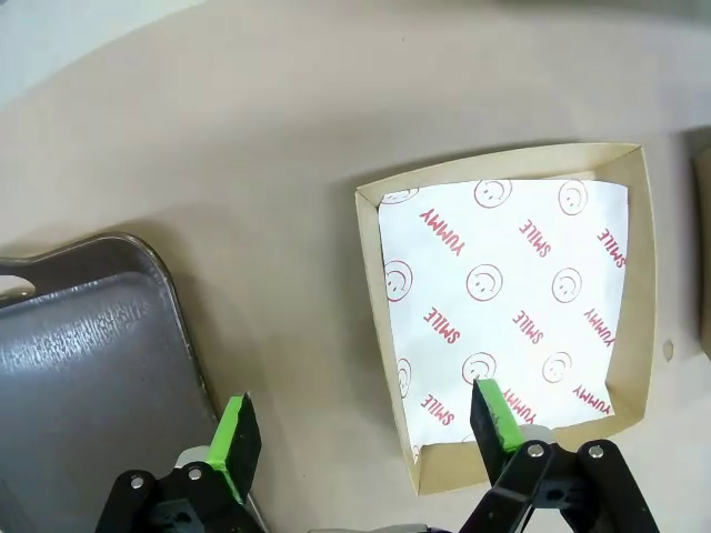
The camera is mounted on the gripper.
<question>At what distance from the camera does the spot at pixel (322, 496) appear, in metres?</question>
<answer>around 0.20 metres</answer>
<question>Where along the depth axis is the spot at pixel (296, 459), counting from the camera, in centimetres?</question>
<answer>around 20 centimetres</answer>
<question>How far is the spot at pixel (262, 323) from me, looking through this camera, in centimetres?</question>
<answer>around 19 centimetres</answer>
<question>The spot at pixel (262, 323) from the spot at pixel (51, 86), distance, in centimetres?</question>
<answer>around 19 centimetres</answer>
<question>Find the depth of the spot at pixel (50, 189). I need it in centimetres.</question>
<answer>around 17 centimetres</answer>
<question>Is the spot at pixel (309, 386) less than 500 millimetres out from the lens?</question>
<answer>yes</answer>
